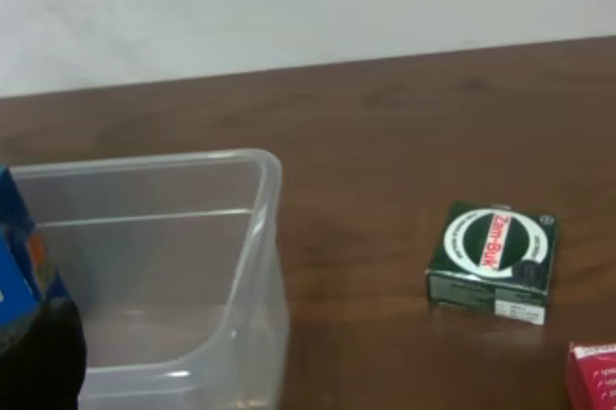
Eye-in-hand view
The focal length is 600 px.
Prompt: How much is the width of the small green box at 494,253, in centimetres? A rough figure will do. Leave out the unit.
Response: 6

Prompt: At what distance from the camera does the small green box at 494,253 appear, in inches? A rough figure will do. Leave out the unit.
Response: 13

